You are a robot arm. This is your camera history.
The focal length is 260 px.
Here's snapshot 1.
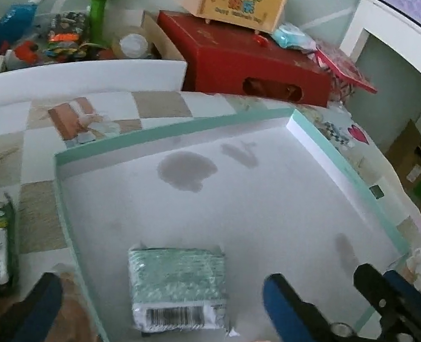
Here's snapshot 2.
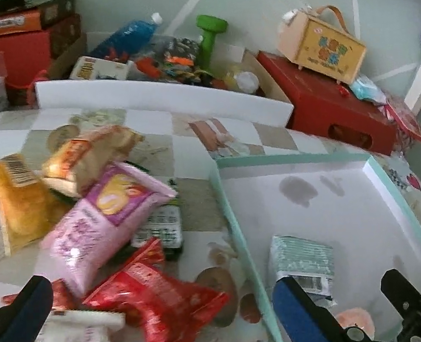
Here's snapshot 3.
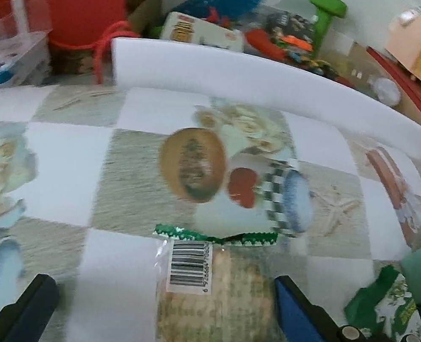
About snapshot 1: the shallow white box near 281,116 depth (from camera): 32.8 cm
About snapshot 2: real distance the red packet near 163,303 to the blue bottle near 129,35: 54.4 cm
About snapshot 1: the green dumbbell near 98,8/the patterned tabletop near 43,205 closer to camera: the patterned tabletop
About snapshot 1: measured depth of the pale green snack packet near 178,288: 14.0 cm
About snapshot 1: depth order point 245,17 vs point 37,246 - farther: point 245,17
